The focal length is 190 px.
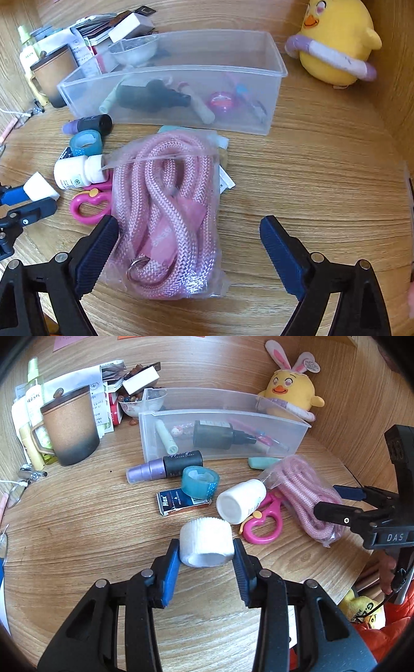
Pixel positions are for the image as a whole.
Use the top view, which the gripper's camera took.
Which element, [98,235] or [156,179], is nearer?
[98,235]

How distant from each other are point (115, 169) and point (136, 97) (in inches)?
3.48

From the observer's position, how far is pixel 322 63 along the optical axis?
20.0 cm

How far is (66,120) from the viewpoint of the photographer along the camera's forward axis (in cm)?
24.9

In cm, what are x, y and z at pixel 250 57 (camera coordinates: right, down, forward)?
(7.1, -17.0, 25.3)

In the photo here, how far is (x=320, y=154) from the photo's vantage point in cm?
16.9

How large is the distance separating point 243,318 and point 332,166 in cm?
15.3

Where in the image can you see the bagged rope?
[167, 209]

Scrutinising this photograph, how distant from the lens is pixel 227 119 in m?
0.18

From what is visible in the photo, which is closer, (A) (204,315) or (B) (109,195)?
(A) (204,315)

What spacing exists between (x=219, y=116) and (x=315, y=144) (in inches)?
4.16

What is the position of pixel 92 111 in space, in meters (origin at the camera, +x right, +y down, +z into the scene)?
(-0.144, -0.073, 0.203)

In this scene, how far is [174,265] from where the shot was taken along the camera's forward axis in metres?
0.09

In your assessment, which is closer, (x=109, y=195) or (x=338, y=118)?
(x=109, y=195)

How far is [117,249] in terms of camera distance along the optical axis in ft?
0.33

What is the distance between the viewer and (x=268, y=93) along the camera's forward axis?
0.15 m

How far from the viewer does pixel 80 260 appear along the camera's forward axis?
0.06 metres

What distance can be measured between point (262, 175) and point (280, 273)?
95 millimetres
